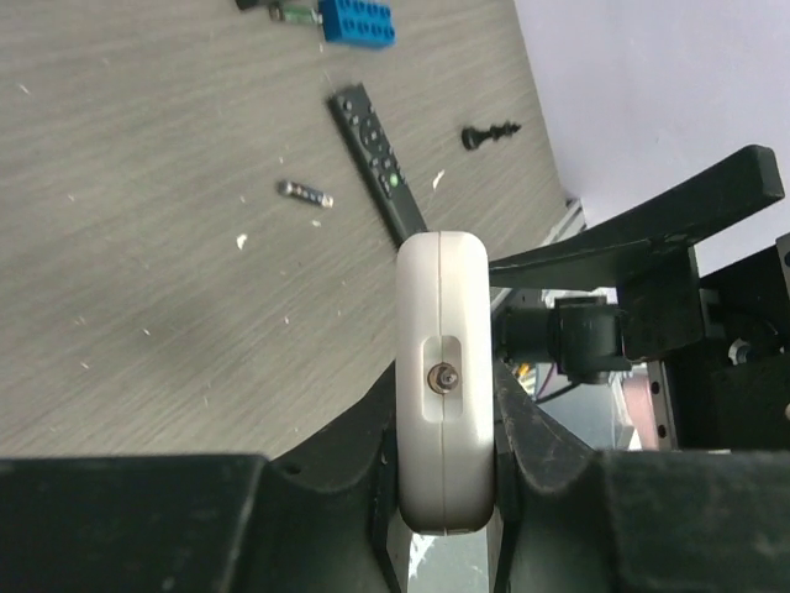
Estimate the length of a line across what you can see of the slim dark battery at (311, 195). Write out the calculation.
Physical size ≈ 4.5 cm
Endpoints: (276, 185), (333, 202)
Size in the image = √((333 - 276)² + (202 - 185)²) = 59 px
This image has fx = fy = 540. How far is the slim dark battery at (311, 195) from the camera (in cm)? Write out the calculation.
Distance from the camera = focal length × physical size / size in the image = 540 × 4.5 / 59 = 41.2 cm
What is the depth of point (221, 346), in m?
0.33
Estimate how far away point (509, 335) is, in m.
0.59
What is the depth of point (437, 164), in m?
0.53
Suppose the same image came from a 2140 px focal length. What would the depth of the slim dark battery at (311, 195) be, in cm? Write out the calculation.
Distance from the camera = focal length × physical size / size in the image = 2140 × 4.5 / 59 = 163.2 cm
